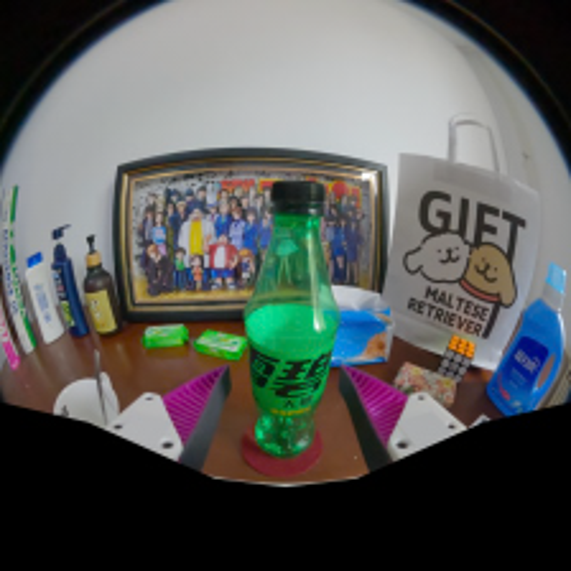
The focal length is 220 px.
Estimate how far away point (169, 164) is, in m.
0.358
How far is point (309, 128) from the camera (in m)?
0.428
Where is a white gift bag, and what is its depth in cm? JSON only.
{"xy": [465, 245], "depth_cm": 27.4}
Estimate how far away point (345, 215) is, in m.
0.467
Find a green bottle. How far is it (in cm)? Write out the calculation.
Pixel: (291, 314)
Endpoints: (245, 319), (337, 319)
Size in pixels = 337 − 245 = 92 px
True size ≈ 5.5 cm
Distance = focal length × true size / size in pixels = 220 × 5.5 / 92 = 13.2 cm
